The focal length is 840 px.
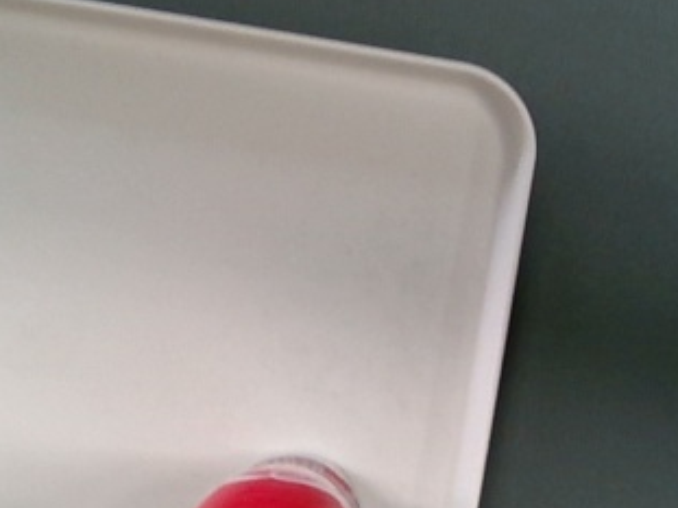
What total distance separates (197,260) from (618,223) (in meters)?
0.17

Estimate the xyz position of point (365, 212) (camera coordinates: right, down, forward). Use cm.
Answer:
(1.1, -1.7, 35.2)

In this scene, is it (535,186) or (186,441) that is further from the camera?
(535,186)

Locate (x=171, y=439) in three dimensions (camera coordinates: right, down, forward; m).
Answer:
(-0.067, 0.075, 0.332)

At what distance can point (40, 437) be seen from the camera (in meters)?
0.33

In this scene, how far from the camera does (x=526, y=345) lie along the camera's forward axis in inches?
13.49

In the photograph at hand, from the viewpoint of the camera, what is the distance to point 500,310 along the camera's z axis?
34.3cm

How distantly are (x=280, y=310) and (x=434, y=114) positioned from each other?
0.347ft

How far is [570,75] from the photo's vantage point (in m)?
0.37

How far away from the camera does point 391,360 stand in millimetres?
340

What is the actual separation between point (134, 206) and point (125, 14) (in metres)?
0.08

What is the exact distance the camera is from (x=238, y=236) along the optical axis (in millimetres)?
349

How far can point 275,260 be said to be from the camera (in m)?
0.35

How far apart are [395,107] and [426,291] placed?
7.9 centimetres

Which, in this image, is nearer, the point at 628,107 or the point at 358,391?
the point at 358,391

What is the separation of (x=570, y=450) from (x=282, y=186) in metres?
0.16

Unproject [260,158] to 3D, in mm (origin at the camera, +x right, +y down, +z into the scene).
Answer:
(-33, -40, 356)

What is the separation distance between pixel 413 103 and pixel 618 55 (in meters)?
0.09

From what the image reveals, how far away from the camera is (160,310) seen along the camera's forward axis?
1.122 feet

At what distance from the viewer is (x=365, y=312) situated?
0.34 metres

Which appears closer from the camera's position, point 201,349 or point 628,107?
point 201,349
